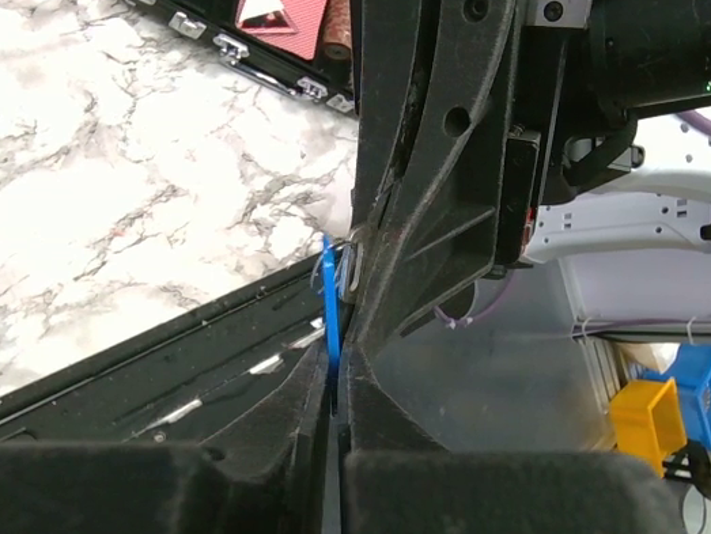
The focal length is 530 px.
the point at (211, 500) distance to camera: 0.039 m
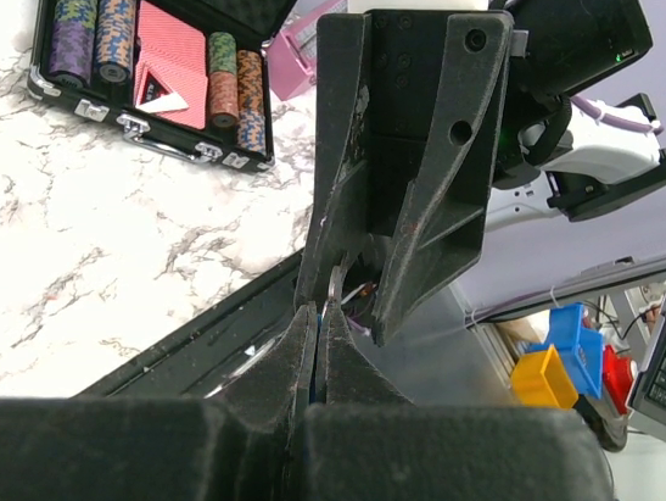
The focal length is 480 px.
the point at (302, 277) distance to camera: 0.179 m
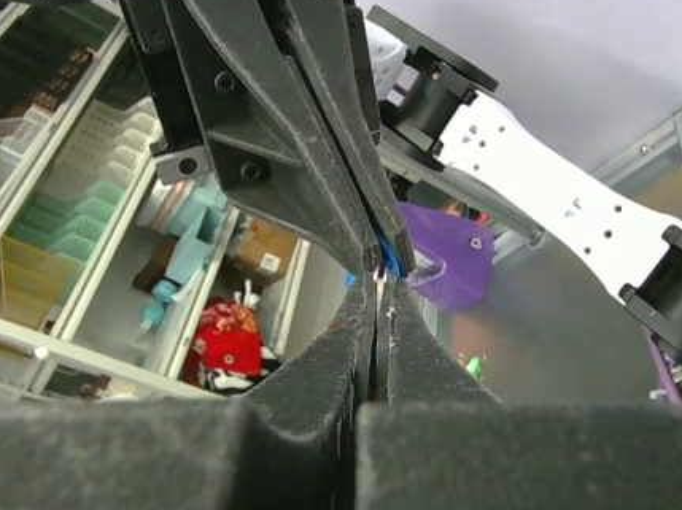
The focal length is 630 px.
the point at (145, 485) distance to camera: 0.033 m
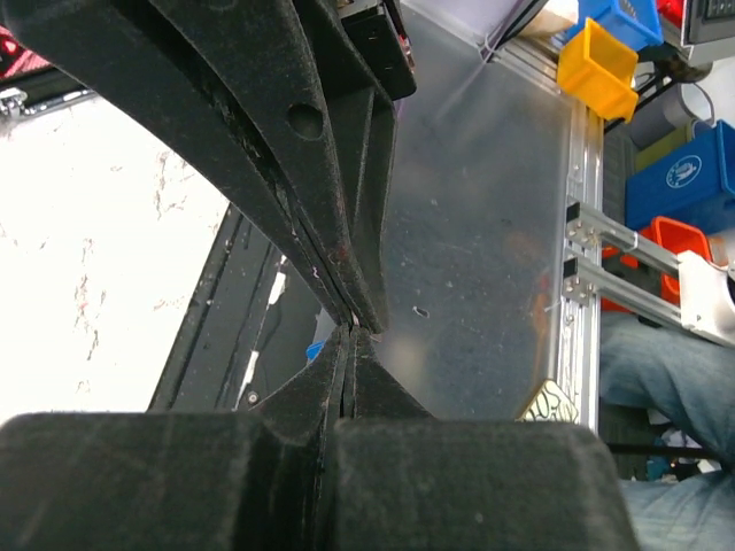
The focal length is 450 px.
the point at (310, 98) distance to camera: 0.096 m
